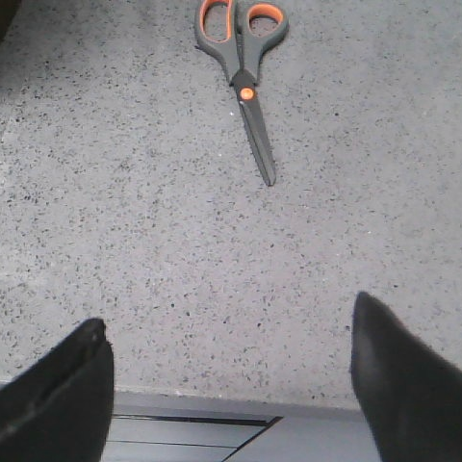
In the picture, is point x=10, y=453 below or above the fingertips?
Below
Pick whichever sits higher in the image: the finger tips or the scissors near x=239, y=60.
The scissors near x=239, y=60
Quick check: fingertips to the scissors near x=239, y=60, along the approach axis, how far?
11.8 in
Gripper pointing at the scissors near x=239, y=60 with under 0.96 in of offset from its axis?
No
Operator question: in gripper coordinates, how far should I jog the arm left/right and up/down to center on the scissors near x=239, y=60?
0.2 in right, 2.3 in up
